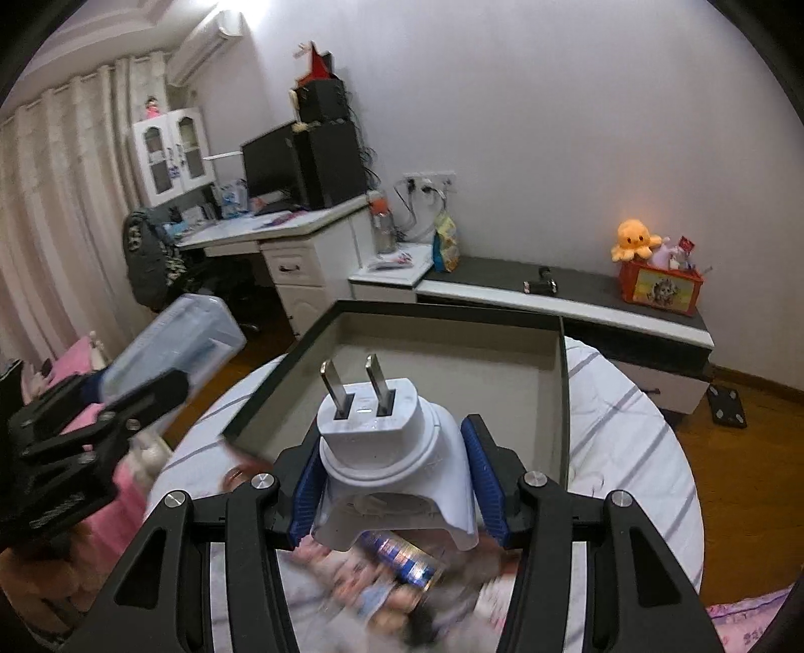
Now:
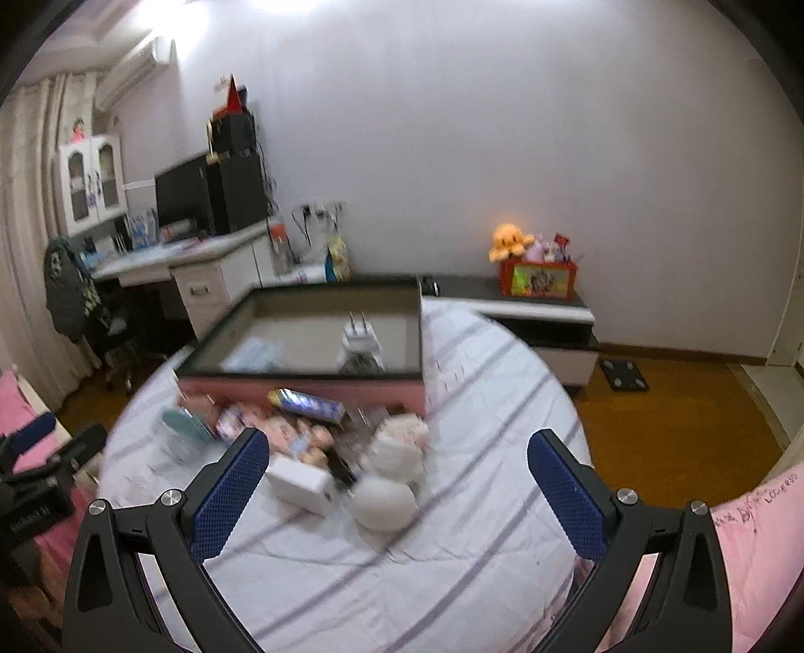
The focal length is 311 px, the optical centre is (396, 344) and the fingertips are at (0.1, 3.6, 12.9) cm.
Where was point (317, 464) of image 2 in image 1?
[392, 632]
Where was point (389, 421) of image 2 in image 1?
[495, 584]
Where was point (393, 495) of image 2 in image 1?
out of view
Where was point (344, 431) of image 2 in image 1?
[438, 580]
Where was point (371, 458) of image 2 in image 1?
[464, 647]
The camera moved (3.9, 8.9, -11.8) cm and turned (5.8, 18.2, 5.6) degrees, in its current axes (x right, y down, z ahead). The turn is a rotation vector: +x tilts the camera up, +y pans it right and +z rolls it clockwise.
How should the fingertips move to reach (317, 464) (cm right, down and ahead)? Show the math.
Match in image 1: (392, 632)
Lens distortion: too large to triangulate
Estimated depth: about 22.3 cm
Right of the camera: about -6.1 cm
Down from the camera: about 9.3 cm
Offset = (right, down, depth) - fingertips = (-6.1, 9.3, 22.3) - (0.1, 3.6, 12.9) = (-6.2, 5.7, 9.4) cm
Would closing now pinch that exact spot? no
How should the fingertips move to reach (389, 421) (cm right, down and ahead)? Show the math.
Match in image 1: (495, 584)
Lens distortion: too large to triangulate
Estimated depth: about 26.5 cm
Right of the camera = (x - centre x) * depth / focal length = (389 - 396) * 26.5 / 311 = -0.6 cm
Down from the camera = (y - centre y) * depth / focal length = (421 - 344) * 26.5 / 311 = 6.6 cm
Offset = (right, down, depth) - fingertips = (-0.6, 6.6, 26.5) - (0.1, 3.6, 12.9) = (-0.7, 3.0, 13.6) cm
Would closing now pinch that exact spot? no
